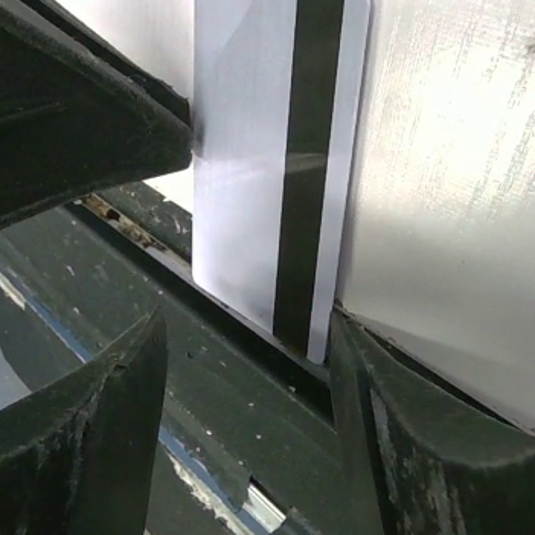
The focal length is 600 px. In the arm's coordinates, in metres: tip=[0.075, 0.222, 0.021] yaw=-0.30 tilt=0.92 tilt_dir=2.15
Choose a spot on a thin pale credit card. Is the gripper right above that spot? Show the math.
Thin pale credit card: pixel (278, 41)
Spot straight below the gripper: (278, 314)
Gap right in the picture ≈ 0.003 m
Gap up in the picture ≈ 0.068 m
Picture right, in the arm's axes = (cos(yaw), sin(yaw)) = (cos(-0.30), sin(-0.30)) = (0.955, -0.296)
Picture up, in the arm's axes = (-sin(yaw), cos(yaw)) = (0.296, 0.955)
Move = gap right · picture right + gap up · picture up = 0.003 · (0.955, -0.296) + 0.068 · (0.296, 0.955) = (0.023, 0.064) m
Goal = tip + move = (0.075, 0.222) + (0.023, 0.064) = (0.098, 0.286) m
Distance to move = √(0.023² + 0.064²) = 0.068 m
Lined up (within 0.02 m)? 0.068 ≥ 0.02, so no
